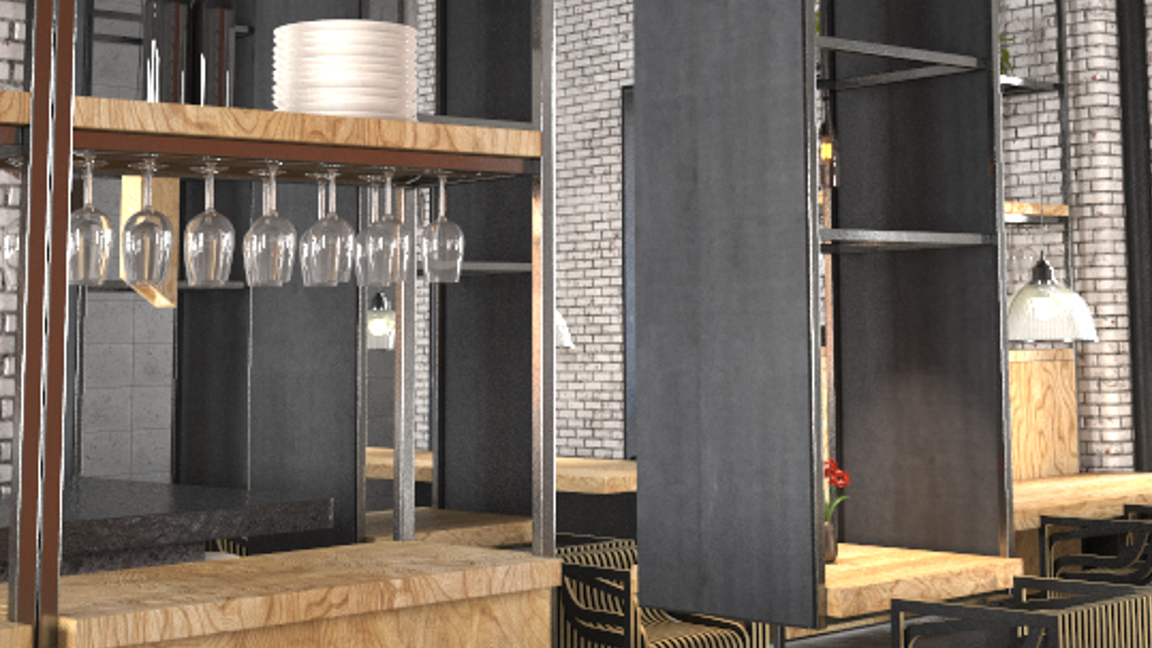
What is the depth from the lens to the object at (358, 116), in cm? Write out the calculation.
Opposite edges: (309, 116), (419, 118)
True size across the line of sight ≈ 26.1 cm
Size in pixels = √((419 - 309)² + (118 - 116)²) = 110 px
Focal length ≈ 1890 px
Distance from the camera = focal length × true size / size in pixels = 1890 × 26.1 / 110 = 448.4 cm
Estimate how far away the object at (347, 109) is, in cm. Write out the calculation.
Opposite edges: (276, 107), (418, 112)
True size across the line of sight ≈ 33.8 cm
Size in pixels = √((418 - 276)² + (112 - 107)²) = 142 px
Distance from the camera = focal length × true size / size in pixels = 1890 × 33.8 / 142 = 449.9 cm
